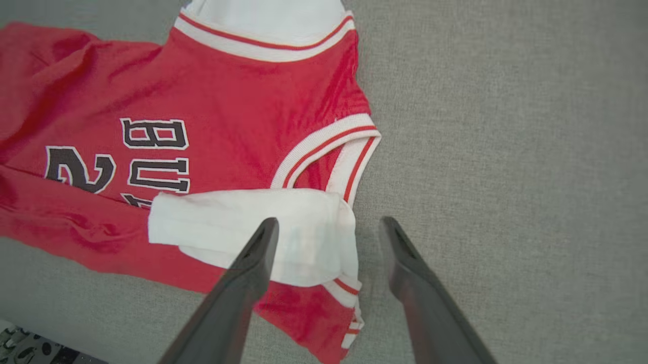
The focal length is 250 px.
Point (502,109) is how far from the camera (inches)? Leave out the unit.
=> 7.2
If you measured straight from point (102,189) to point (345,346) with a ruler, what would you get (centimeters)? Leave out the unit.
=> 21.9
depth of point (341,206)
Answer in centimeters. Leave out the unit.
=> 15.6
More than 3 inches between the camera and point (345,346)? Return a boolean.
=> True
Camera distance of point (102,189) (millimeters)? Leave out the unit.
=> 196
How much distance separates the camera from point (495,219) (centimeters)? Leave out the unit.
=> 16.8
